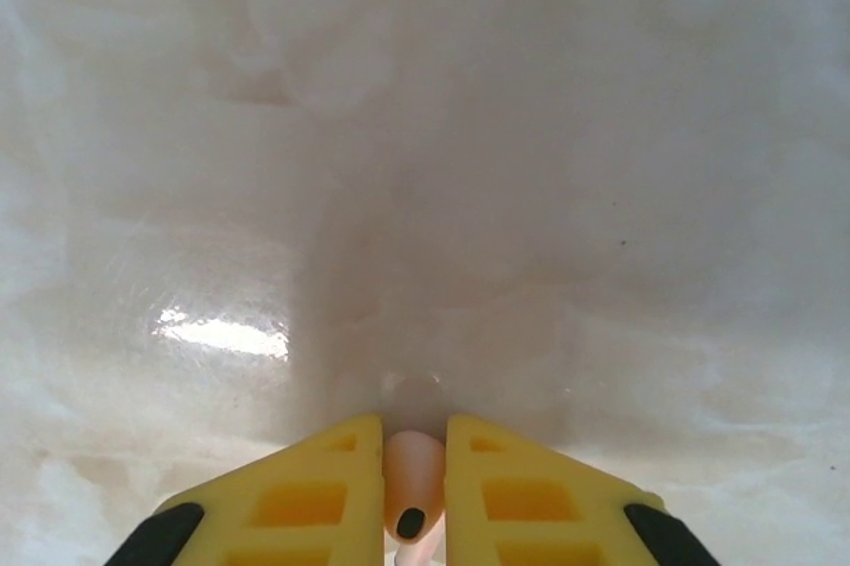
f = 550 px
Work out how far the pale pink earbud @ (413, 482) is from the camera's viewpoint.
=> 3.4 inches
